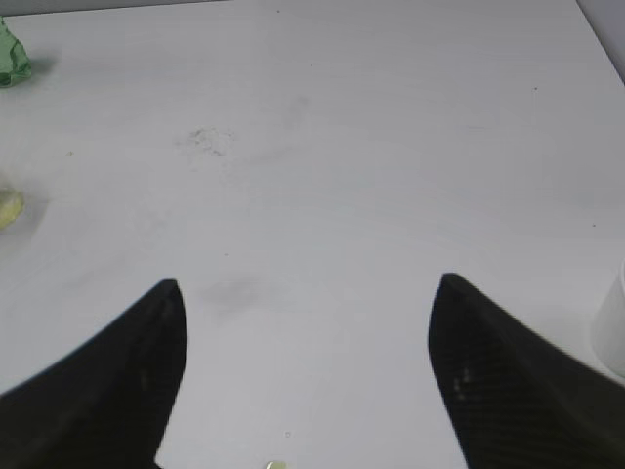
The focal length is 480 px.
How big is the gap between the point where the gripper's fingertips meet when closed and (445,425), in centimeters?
22.2

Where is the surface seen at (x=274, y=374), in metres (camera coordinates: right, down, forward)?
(-0.027, 0.108, 0.328)

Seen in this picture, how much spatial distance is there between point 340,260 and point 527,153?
201 millimetres

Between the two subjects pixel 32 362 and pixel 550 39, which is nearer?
pixel 32 362

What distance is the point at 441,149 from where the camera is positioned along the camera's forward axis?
1.458 feet

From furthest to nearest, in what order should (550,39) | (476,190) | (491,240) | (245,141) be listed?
(550,39) → (245,141) → (476,190) → (491,240)

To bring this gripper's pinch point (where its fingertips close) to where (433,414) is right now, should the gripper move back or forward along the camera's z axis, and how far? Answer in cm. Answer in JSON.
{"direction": "forward", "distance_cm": 18.3}

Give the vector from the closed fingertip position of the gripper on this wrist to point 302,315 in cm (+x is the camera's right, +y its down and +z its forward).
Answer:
(-0.8, 4.7, 23.2)

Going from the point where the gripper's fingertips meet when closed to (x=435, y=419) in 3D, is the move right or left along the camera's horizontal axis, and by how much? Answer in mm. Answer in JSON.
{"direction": "right", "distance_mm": 77}

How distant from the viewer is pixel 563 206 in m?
0.395

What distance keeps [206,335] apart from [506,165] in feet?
0.956

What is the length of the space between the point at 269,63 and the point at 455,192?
27.1 centimetres

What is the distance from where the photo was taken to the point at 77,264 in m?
0.398

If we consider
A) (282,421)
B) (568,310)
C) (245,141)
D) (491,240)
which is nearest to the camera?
(282,421)

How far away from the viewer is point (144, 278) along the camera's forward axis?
0.384m

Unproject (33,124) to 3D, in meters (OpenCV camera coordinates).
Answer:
(-0.302, -0.099, 0.519)

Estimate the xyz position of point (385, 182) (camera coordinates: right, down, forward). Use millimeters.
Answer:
(63, -31, 427)

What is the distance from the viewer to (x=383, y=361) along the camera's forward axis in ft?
1.074

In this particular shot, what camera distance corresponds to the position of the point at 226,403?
319 millimetres

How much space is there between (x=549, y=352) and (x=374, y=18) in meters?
0.567

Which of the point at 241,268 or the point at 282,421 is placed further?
the point at 241,268

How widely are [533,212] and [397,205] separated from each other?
10.9 cm

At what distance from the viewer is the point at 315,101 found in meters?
0.503

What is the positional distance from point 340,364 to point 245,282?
98mm

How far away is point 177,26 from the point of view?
61.3 centimetres

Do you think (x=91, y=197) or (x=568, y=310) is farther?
(x=91, y=197)

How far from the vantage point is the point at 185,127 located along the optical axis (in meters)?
0.496
